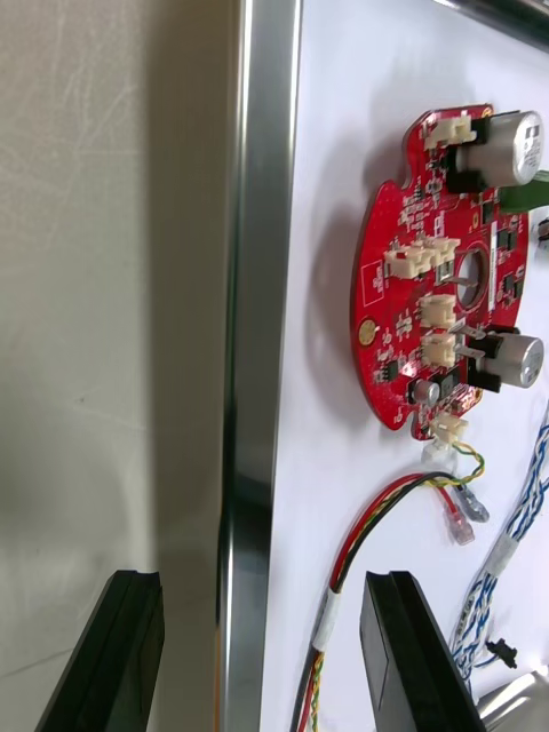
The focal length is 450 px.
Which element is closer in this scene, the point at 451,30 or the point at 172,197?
the point at 172,197

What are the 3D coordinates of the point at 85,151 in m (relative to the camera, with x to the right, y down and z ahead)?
(-0.034, -0.041, 0.086)

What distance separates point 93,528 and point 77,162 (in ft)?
0.267

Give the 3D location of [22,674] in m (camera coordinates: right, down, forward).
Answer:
(-0.059, 0.075, 0.109)

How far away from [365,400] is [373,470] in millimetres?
28

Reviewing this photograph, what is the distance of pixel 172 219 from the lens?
97mm

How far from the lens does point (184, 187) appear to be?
3.82 inches

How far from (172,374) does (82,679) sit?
6.1 cm

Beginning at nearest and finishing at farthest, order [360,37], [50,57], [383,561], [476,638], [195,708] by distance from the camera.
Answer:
[50,57], [360,37], [195,708], [383,561], [476,638]

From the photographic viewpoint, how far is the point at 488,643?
0.819 ft

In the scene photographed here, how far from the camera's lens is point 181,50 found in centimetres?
8.9

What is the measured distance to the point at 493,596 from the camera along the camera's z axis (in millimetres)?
236

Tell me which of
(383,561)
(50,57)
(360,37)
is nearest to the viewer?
(50,57)

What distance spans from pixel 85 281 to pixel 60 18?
46 mm

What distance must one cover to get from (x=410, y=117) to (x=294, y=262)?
5.2 centimetres

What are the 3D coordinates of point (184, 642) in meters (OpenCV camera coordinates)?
(-0.024, 0.082, 0.133)

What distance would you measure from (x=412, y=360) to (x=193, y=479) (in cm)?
7.2

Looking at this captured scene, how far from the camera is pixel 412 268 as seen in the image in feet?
0.365

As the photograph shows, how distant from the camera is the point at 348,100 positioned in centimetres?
10.9

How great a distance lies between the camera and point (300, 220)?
0.111 metres

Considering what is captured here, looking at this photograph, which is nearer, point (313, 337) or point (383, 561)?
point (313, 337)

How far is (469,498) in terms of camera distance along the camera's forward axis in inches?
7.39
